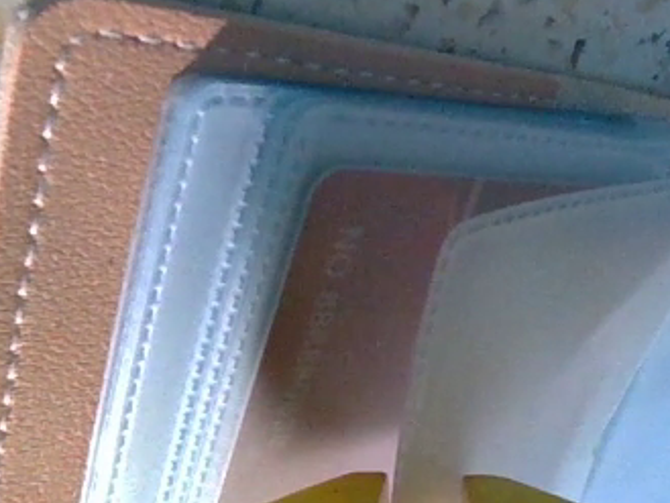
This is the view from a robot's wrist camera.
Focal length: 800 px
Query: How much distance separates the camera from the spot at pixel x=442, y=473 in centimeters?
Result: 10.6
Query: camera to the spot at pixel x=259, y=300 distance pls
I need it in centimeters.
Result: 7.7
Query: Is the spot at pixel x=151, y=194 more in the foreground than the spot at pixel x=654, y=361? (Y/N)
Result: Y.
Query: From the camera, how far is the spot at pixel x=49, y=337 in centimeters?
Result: 7.4
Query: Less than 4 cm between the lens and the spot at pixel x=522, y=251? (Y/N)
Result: N.
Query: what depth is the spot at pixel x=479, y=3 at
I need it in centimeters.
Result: 8.4
